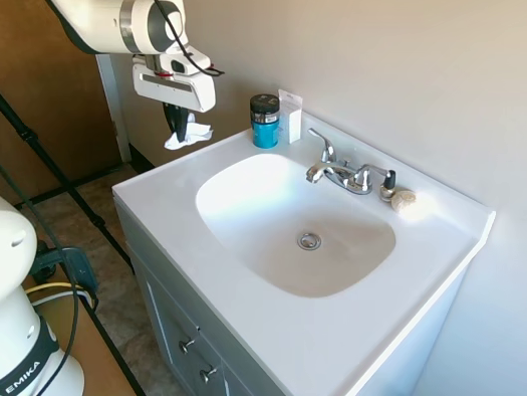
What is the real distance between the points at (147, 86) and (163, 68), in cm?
10.4
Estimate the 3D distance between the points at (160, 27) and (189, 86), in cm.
15.3
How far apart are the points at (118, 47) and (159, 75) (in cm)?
12.9
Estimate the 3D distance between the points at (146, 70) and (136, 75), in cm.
3.9
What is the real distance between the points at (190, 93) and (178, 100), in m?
0.04
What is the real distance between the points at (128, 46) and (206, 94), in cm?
16.8
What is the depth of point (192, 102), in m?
0.79
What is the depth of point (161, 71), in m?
0.77
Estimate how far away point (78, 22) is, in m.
0.64
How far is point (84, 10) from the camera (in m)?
0.64
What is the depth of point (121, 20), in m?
0.64
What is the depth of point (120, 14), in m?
0.64
